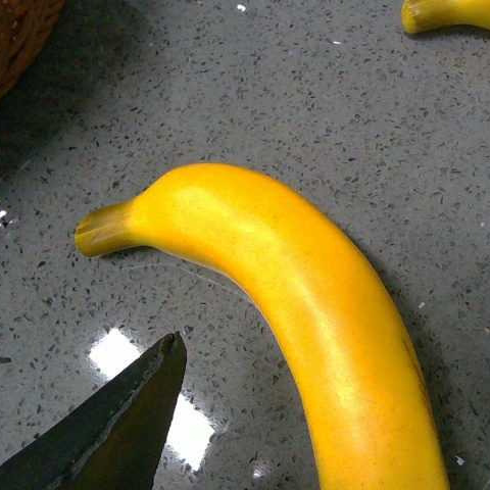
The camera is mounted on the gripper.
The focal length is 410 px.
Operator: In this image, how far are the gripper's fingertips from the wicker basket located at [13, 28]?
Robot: Distance is 7.1 inches.
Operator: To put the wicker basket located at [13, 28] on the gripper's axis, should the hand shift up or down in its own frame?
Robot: The gripper should go up.
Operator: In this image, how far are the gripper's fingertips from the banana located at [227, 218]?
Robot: Distance is 2.0 inches.
